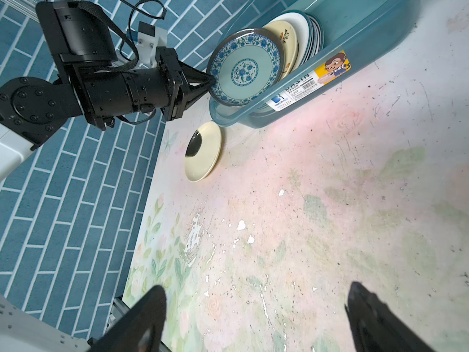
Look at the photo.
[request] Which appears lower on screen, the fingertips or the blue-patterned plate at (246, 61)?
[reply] the fingertips
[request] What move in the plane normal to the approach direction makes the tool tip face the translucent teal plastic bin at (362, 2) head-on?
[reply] right 180 mm / up 167 mm
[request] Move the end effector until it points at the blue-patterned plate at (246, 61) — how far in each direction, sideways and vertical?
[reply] left 10 mm / up 85 mm
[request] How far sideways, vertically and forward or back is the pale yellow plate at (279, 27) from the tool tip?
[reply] right 51 mm / up 139 mm / forward 393 mm
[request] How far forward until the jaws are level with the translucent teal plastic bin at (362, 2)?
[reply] about 360 mm
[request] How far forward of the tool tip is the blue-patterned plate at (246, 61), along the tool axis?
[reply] about 356 mm
